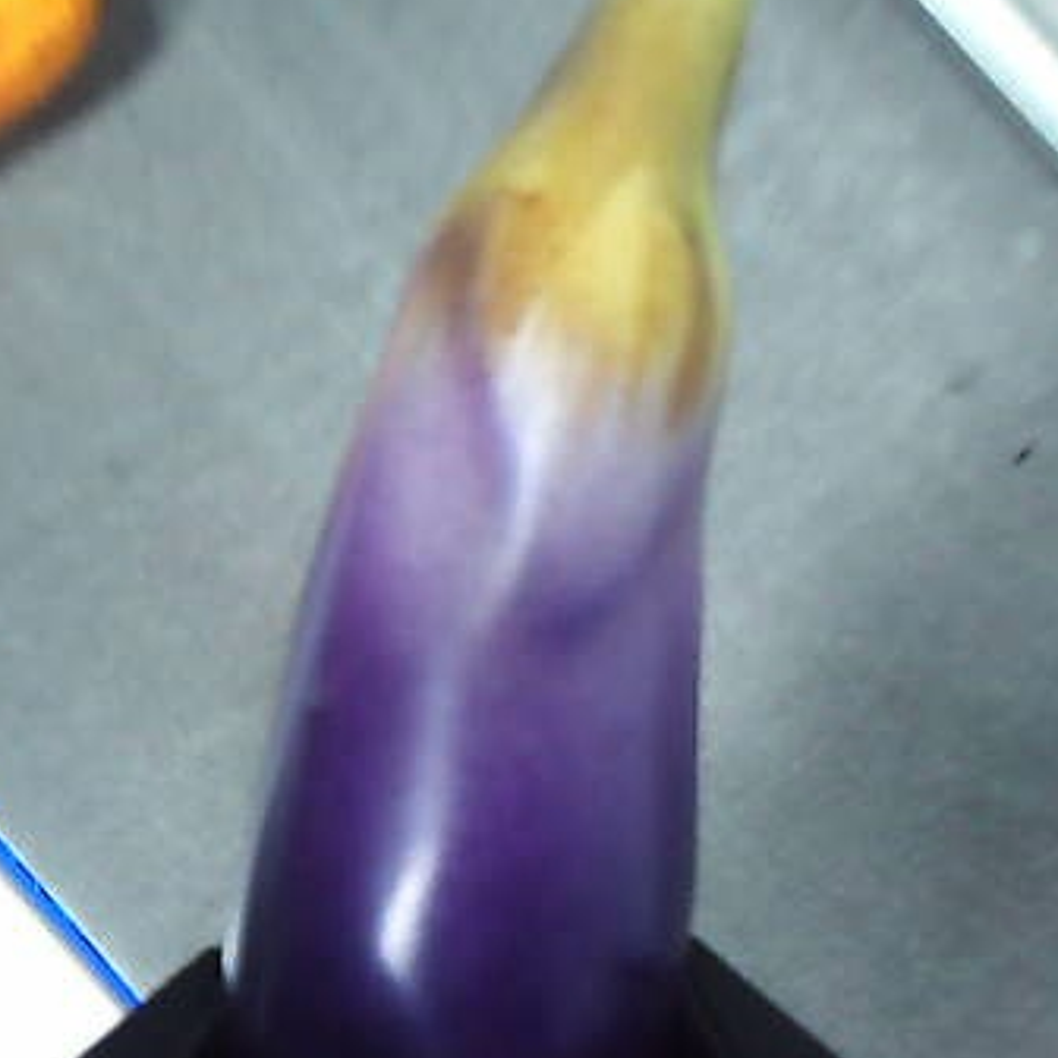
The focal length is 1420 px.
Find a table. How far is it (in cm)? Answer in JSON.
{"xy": [921, 691], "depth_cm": 35.7}
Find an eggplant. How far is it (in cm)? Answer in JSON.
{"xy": [495, 848], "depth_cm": 8.5}
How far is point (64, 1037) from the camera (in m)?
0.336
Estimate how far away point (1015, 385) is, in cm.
36.7
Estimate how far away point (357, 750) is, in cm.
8.8
